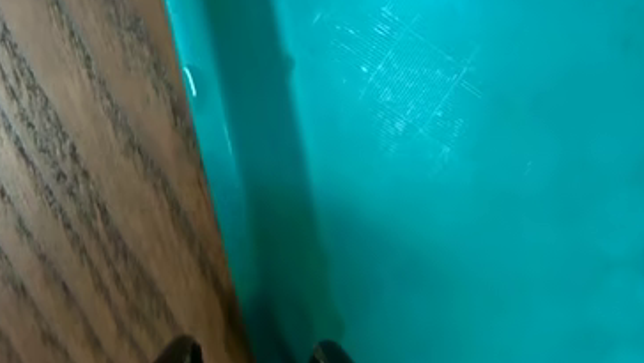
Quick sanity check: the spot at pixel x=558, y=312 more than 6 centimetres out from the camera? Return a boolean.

True

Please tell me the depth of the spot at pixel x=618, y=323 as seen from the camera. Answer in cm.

12.3 centimetres

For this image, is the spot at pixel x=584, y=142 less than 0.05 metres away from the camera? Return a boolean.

False

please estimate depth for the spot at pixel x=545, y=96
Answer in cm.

10.4 centimetres

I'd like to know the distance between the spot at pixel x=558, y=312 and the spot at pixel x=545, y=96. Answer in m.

0.044 metres

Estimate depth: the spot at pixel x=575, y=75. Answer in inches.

4.1 inches

